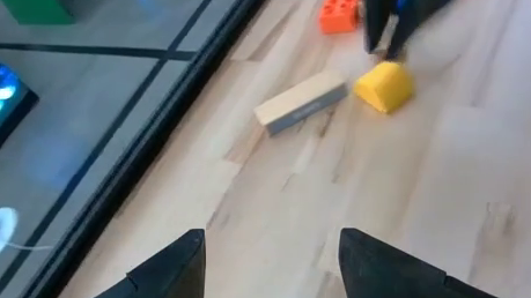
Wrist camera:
Operator: What depth would a depth sensor at the camera report for the yellow block? Tell me briefly.
Robot: That's 27.1 centimeters.
Operator: Which horizontal and vertical shift centers the end effector on the yellow block? Tell me briefly.
Robot: The move is 9.6 centimeters right and 2.8 centimeters up.
